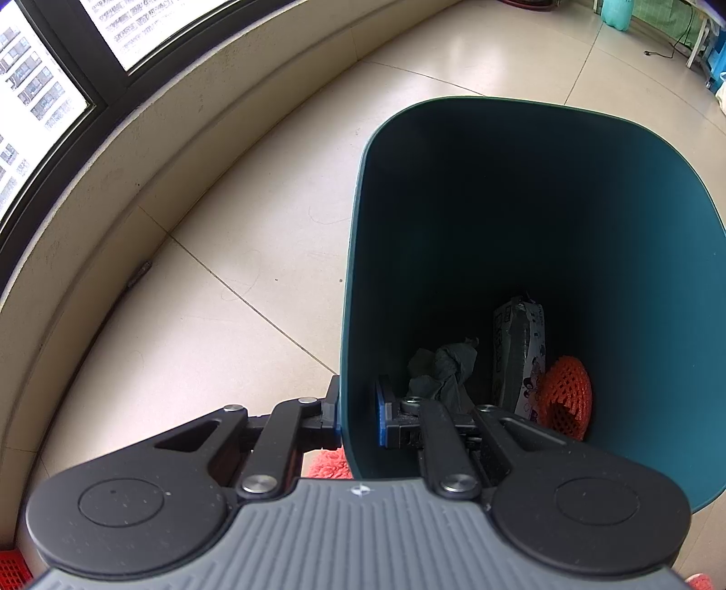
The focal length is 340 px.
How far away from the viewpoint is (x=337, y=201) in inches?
19.60

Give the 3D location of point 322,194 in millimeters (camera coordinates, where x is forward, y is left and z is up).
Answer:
(509, 58, 168)

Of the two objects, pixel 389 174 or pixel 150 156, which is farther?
pixel 150 156

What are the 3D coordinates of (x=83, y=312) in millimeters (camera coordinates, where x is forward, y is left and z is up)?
(464, 500, -19)

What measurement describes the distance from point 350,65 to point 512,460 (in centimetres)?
82.4

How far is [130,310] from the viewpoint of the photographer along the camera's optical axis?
498 millimetres

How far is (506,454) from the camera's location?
0.07 m

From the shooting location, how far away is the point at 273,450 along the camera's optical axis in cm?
7.4

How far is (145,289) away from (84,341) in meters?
0.18

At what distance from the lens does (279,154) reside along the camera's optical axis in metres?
0.56

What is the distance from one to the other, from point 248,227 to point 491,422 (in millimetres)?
498

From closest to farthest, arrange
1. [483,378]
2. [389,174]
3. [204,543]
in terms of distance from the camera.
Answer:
[204,543] < [389,174] < [483,378]

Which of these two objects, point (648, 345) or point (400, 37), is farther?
point (400, 37)

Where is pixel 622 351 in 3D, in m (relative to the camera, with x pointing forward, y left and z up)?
(0.215, -0.214, -0.041)

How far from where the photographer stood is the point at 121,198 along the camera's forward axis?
442mm

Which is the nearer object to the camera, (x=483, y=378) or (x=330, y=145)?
(x=483, y=378)

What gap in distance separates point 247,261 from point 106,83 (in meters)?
0.40

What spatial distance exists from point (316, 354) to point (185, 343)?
0.21 m

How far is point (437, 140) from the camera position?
0.537ft

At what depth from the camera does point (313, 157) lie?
1.787ft

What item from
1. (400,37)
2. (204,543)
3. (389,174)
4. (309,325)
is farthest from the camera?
(400,37)

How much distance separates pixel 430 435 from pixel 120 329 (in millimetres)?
597

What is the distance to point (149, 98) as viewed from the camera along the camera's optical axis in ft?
1.32
